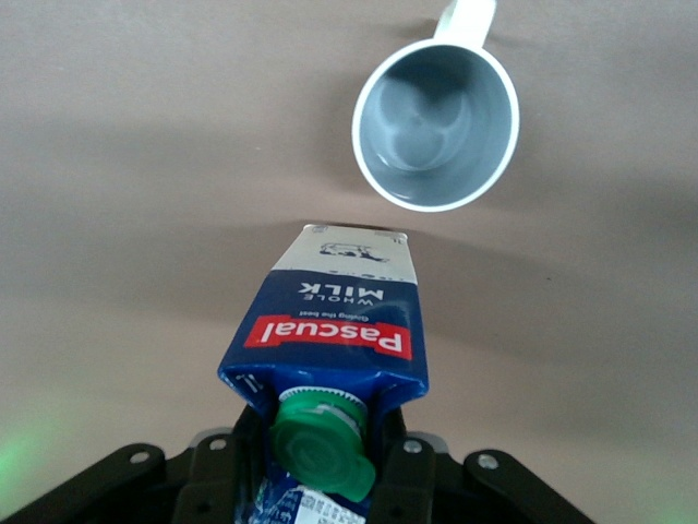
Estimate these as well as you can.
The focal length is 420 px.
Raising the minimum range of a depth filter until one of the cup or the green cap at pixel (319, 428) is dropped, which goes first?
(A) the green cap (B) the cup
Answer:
(A) the green cap
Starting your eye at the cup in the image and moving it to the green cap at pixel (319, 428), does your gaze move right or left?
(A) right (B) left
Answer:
(B) left
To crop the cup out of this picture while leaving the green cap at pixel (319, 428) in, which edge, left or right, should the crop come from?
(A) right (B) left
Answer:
(A) right
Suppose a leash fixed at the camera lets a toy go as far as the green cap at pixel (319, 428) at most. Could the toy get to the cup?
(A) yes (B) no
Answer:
(B) no
